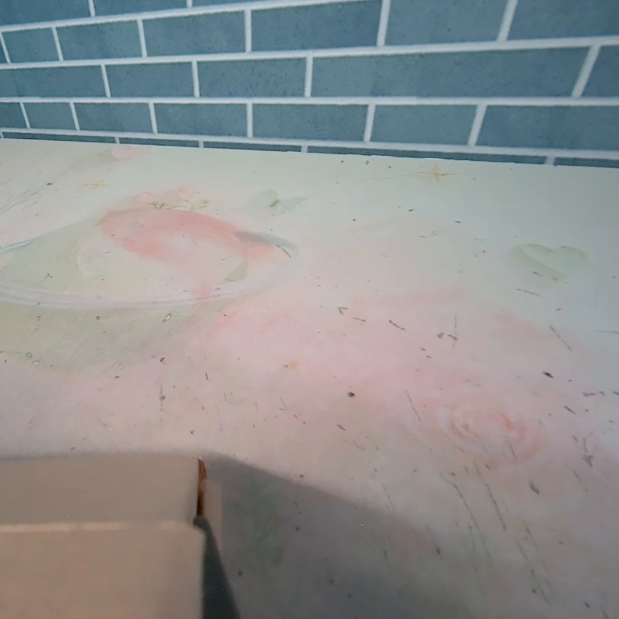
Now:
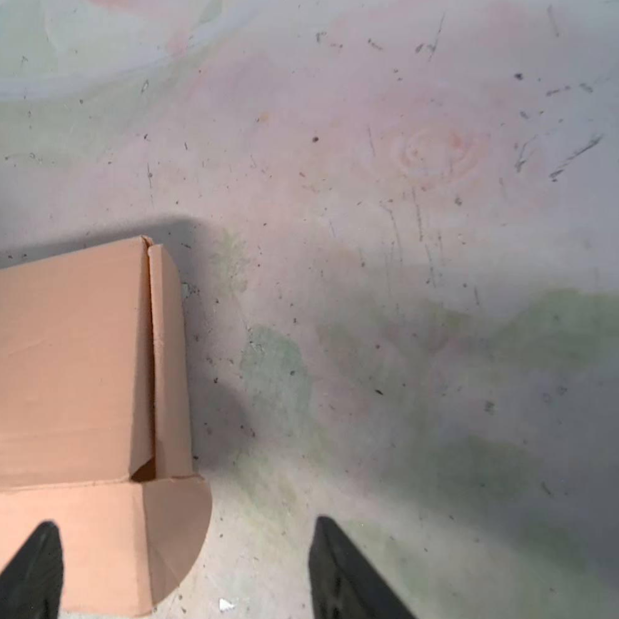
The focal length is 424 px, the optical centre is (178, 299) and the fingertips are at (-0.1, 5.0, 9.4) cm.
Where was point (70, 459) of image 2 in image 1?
out of view
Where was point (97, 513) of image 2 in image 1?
out of view
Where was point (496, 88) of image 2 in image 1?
[530, 380]
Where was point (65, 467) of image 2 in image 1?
out of view
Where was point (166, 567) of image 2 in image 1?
out of view
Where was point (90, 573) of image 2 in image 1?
out of view
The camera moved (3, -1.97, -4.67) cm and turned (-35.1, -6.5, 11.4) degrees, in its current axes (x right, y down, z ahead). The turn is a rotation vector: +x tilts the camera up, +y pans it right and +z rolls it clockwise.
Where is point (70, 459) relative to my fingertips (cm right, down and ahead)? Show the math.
In image 1: out of view, so can't triangulate
Depth by eye: about 15.8 cm
Right of the camera: about -4.0 cm
Down from the camera: about 5.6 cm
Offset = (right, down, depth) - fingertips = (-4.0, 5.6, 15.8) - (-0.1, 5.0, 9.4) = (-3.9, 0.6, 6.4) cm
Is that point where the fingertips would close? no
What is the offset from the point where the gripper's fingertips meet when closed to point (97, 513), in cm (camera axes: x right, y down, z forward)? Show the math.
In image 1: out of view, so can't triangulate
Depth by eye: about 14.8 cm
Right of the camera: about -2.9 cm
Down from the camera: about 7.0 cm
Offset = (right, down, depth) - fingertips = (-2.9, 7.0, 14.8) - (-0.1, 5.0, 9.4) = (-2.8, 2.0, 5.4) cm
Is that point where the fingertips would close? no
